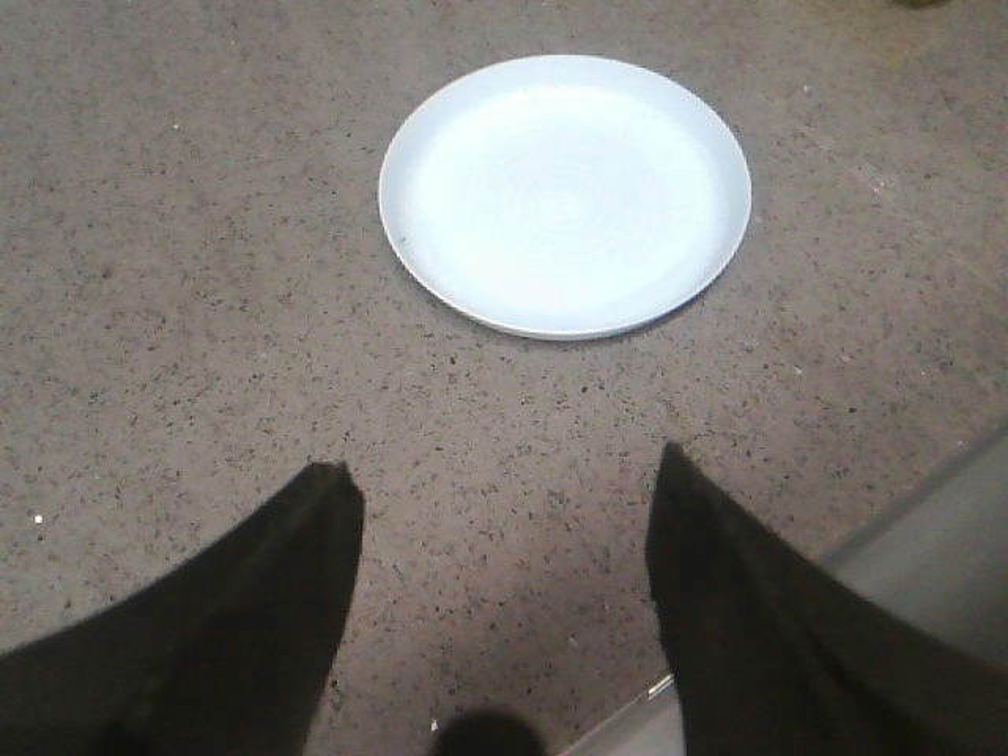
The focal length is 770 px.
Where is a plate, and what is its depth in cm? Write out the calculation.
Pixel: (564, 196)
Edge pixels: (378, 197), (750, 197)
Size in the image = 750 − 378 = 372 px
Real size ≈ 18.2 cm
Depth = focal length × real size / size in the image = 770 × 18.2 / 372 = 37.7 cm
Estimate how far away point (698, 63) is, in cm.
45.3
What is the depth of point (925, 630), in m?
0.29
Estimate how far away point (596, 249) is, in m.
0.38
